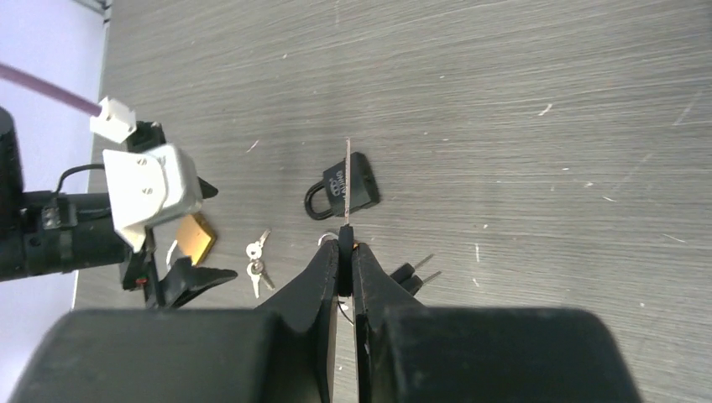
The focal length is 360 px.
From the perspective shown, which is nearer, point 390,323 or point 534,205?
point 390,323

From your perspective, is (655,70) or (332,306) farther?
(655,70)

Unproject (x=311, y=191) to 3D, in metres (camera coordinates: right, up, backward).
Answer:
(-0.046, 0.017, -0.410)

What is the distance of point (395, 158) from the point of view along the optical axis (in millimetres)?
375

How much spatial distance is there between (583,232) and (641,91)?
0.116 m

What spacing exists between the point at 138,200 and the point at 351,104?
0.257 m

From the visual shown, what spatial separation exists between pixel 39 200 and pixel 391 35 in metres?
0.345

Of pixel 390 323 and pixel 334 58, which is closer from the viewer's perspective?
pixel 390 323

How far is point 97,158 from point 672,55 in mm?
834

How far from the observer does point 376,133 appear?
0.388 meters

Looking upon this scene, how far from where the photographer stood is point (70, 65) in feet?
2.414

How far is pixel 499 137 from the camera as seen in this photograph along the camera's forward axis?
326mm

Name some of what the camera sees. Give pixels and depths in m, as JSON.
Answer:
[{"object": "black-headed key", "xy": [345, 238], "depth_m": 0.138}, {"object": "black padlock", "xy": [362, 183], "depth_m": 0.360}]

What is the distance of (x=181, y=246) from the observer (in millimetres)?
509

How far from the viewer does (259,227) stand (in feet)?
1.511

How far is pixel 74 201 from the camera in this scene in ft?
0.843

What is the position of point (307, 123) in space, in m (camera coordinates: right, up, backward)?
(-0.053, 0.099, -0.436)

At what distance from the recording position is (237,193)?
0.486 m
